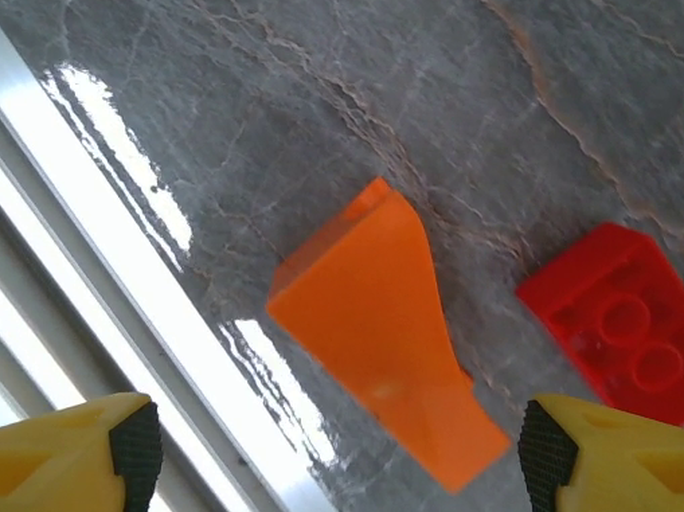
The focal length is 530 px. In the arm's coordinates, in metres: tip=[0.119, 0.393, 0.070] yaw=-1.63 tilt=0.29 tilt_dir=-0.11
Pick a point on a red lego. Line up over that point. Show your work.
Red lego: pixel (612, 299)
Spot straight below the gripper: (339, 365)
Error right in the picture ≈ 0.066 m
Error up in the picture ≈ 0.010 m
Picture right, in the arm's axes = (cos(yaw), sin(yaw)) = (cos(-1.63), sin(-1.63)) = (-0.059, -0.998)
Picture up, in the arm's axes = (-sin(yaw), cos(yaw)) = (0.998, -0.059)
Move = error right × picture right + error up × picture up = 0.066 × (-0.059, -0.998) + 0.010 × (0.998, -0.059) = (0.006, -0.066) m
Goal = tip + move = (0.119, 0.393) + (0.006, -0.066) = (0.125, 0.327) m
Distance to move = √(0.006² + (-0.066)²) = 0.066 m
Already lined up (within 0.02 m)? 0.066 ≥ 0.02, so no
